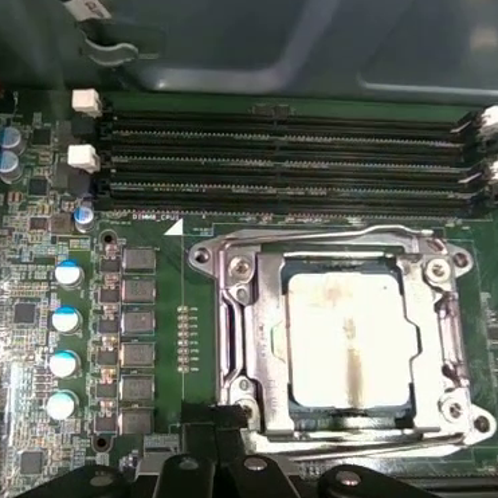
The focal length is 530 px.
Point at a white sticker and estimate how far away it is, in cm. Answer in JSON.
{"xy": [81, 7], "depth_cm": 16.0}
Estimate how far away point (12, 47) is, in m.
0.18
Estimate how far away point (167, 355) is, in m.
0.18
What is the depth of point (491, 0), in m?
0.16
